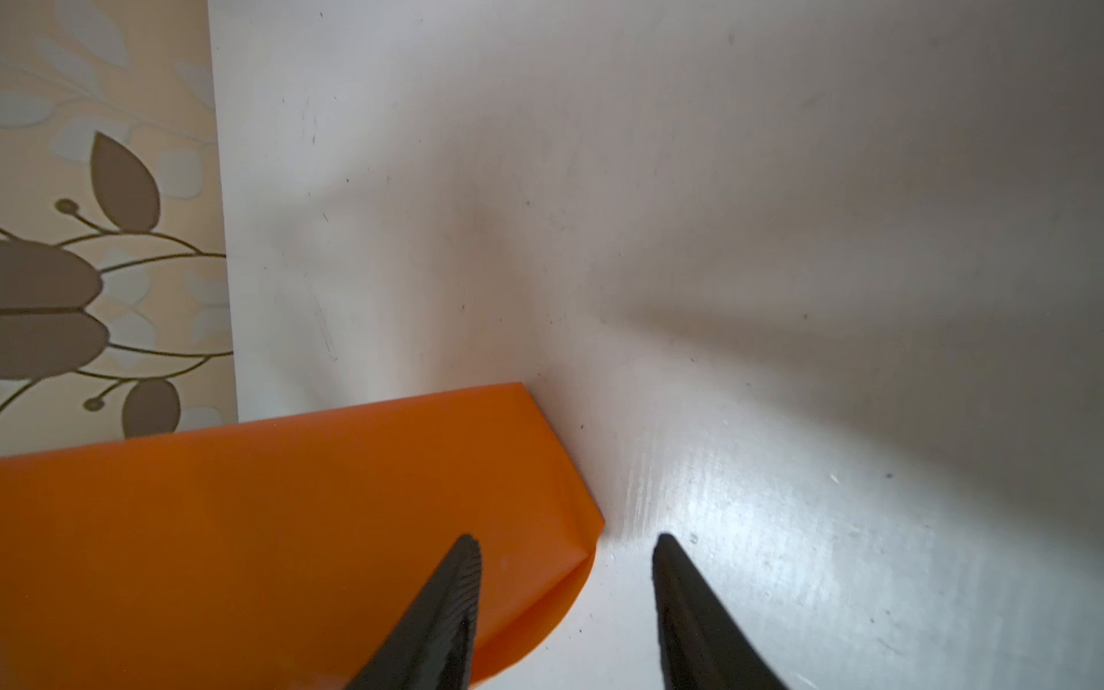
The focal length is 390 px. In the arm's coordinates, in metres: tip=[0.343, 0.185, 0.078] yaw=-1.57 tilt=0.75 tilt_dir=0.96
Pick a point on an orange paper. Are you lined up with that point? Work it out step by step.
Orange paper: at (227, 556)
Spot straight below the gripper: (668, 465)
Gap right in the picture ≈ -0.058 m
Gap up in the picture ≈ 0.003 m
Picture right, in the arm's axes = (cos(yaw), sin(yaw)) = (cos(-1.57), sin(-1.57)) = (0.001, -1.000)
Picture up, in the arm's axes = (-sin(yaw), cos(yaw)) = (1.000, 0.001)
Move = gap right × picture right + gap up × picture up = -0.058 × (0.001, -1.000) + 0.003 × (1.000, 0.001) = (0.003, 0.058) m
Goal = tip + move = (0.343, 0.185) + (0.003, 0.058) = (0.346, 0.243) m
Length of the move = √(0.003² + 0.058²) = 0.058 m
Lined up (within 0.02 m)? 0.058 ≥ 0.02, so no
